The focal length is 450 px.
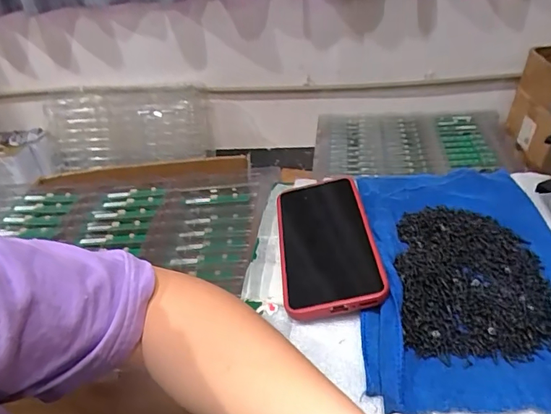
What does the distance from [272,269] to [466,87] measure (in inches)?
55.90

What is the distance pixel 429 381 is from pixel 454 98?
1.499 metres

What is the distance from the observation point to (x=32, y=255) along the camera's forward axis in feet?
0.852

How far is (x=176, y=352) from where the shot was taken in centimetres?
27.3

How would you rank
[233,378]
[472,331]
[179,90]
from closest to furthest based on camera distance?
[233,378] < [472,331] < [179,90]

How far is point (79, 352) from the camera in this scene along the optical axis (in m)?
0.270

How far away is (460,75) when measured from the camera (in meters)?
1.536

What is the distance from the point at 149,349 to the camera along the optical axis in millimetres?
293

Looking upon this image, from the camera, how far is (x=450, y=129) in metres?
1.541

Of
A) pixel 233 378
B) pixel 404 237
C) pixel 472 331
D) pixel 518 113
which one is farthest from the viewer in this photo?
pixel 518 113

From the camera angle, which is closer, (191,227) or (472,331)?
(472,331)

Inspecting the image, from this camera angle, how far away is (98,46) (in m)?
1.582

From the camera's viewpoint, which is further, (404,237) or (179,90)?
(179,90)

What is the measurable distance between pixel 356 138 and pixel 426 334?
4.461 feet

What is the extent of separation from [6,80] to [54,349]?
1.834 m

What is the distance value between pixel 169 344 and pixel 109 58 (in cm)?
156.1

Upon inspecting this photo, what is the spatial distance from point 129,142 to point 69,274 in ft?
4.933

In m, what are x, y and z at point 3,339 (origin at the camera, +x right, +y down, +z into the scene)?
(-0.141, 0.068, 0.232)

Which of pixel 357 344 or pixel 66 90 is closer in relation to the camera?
pixel 357 344

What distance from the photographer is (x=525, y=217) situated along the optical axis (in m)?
0.391

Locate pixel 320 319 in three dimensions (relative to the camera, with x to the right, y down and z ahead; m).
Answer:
(0.034, 0.084, 0.335)

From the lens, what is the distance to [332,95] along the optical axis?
1.635 metres

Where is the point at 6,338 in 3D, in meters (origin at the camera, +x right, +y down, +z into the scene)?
(-0.140, 0.068, 0.233)
